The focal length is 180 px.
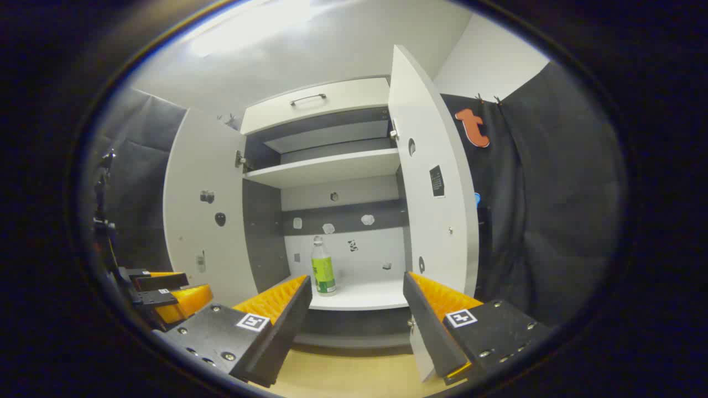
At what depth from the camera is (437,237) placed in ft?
0.747

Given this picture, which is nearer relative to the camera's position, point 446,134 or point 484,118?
point 446,134

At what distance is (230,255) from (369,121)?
62.3cm

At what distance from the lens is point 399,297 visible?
0.470 meters

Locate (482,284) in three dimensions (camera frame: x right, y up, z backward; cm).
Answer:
(72.9, -52.9, -71.8)

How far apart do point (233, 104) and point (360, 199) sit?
1430 mm

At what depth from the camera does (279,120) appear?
453 mm

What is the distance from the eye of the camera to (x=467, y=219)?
0.146 meters

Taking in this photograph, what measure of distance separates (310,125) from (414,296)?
57.3 centimetres

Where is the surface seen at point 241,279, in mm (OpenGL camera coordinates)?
(-318, -243, -384)

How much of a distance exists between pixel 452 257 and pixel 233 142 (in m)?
0.592

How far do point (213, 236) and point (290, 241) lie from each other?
435 mm

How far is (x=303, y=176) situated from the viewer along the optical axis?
57.9 centimetres

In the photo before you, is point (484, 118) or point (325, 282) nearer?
point (325, 282)

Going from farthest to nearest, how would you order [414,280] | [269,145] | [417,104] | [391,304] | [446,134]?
[269,145]
[391,304]
[417,104]
[446,134]
[414,280]

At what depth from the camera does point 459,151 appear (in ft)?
0.498

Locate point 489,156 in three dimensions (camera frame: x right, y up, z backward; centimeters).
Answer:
(71.7, 28.1, -71.5)

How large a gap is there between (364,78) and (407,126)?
35.6cm

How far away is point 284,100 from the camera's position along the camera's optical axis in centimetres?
46.4

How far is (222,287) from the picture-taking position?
0.300m

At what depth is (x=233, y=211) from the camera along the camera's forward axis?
1.345 feet

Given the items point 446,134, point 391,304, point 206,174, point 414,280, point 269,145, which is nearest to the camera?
point 414,280

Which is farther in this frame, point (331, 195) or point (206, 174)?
point (331, 195)
